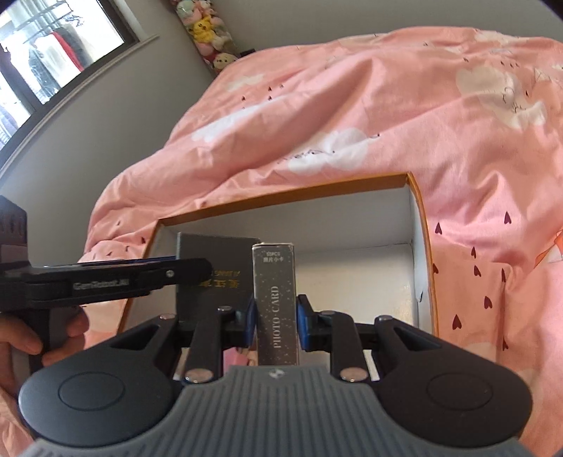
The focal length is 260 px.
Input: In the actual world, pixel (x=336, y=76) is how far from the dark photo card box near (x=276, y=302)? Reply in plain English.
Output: roughly 380 millimetres
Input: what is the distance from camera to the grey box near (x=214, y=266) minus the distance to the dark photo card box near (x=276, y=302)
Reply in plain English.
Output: The gap is 62 millimetres.
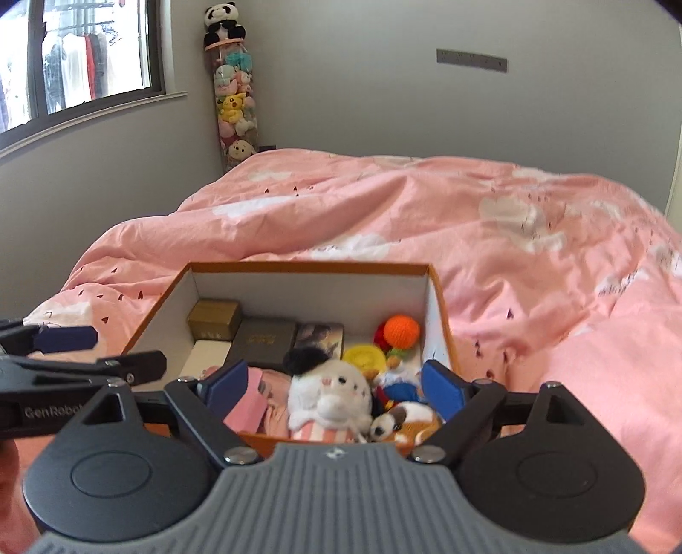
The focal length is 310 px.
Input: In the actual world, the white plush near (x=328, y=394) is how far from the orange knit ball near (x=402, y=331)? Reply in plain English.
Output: roughly 137 millimetres
